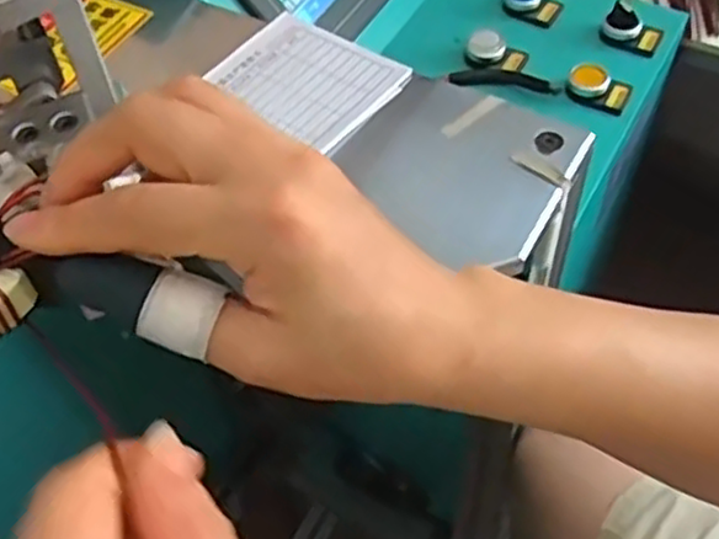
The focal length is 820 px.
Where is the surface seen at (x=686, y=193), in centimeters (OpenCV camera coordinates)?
(51.1, -11.8, 128.9)

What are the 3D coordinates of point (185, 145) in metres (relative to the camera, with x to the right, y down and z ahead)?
(-0.050, -0.036, 0.236)

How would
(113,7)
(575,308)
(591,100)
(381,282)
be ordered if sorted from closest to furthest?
(381,282) < (575,308) < (113,7) < (591,100)

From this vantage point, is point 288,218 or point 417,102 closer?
point 288,218

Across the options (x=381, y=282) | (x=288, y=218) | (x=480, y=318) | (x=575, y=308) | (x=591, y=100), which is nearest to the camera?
(x=288, y=218)

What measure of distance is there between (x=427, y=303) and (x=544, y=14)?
472mm

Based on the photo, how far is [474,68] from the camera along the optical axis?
61.5 cm

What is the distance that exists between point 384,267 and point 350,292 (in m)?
0.019

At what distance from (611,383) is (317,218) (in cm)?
11.9

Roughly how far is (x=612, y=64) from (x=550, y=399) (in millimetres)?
410

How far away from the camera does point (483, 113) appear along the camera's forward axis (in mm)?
460

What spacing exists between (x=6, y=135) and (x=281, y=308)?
5.98 inches

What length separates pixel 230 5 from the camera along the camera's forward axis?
550mm

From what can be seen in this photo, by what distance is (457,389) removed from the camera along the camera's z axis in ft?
0.863

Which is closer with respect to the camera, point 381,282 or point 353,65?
point 381,282

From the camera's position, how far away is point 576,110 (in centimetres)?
59.4

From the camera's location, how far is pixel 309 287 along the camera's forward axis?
0.230 meters

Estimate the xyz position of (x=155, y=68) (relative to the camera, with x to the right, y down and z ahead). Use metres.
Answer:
(-0.174, -0.172, 0.702)

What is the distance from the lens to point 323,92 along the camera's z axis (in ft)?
1.547

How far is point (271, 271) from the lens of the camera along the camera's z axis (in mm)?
230

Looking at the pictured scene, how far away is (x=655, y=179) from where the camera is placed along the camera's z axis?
1.273m

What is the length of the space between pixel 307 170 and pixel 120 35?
34.1 centimetres

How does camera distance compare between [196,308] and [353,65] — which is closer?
[196,308]
